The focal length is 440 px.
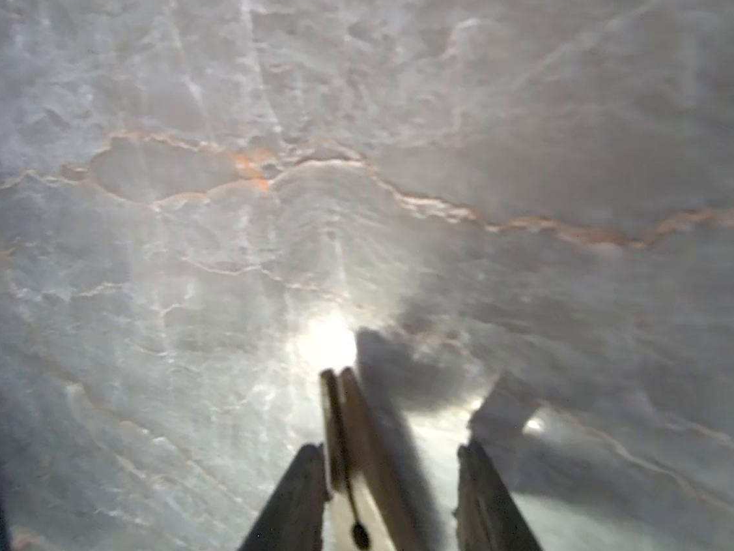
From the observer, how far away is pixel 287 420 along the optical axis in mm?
122

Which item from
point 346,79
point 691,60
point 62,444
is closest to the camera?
point 691,60

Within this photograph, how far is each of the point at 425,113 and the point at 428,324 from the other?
0.130 ft

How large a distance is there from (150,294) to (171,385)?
0.093ft

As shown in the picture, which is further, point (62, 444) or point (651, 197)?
point (62, 444)

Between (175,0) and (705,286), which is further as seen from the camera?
(175,0)

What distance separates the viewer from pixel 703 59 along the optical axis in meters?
0.06

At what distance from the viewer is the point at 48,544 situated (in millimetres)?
234

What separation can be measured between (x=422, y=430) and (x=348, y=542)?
0.03 metres

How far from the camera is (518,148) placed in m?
0.07

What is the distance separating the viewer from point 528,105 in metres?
0.07

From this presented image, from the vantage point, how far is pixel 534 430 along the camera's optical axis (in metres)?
0.09

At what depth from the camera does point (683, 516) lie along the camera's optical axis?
0.08 meters

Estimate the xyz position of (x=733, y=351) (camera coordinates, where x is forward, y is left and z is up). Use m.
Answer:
(0.068, -0.058, -0.011)

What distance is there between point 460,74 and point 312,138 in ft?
0.11

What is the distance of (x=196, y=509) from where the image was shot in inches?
6.28

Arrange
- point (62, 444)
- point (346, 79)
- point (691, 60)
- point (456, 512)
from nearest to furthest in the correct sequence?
point (691, 60)
point (346, 79)
point (456, 512)
point (62, 444)

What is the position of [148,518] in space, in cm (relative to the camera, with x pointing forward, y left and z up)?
(17.7, 8.1, -8.3)

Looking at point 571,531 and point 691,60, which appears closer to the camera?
point 691,60

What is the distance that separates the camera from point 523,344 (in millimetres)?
84

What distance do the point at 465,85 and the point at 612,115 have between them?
2.3 centimetres

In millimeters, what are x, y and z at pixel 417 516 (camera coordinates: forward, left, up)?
(113, -13, -54)

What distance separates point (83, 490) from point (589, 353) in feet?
0.67
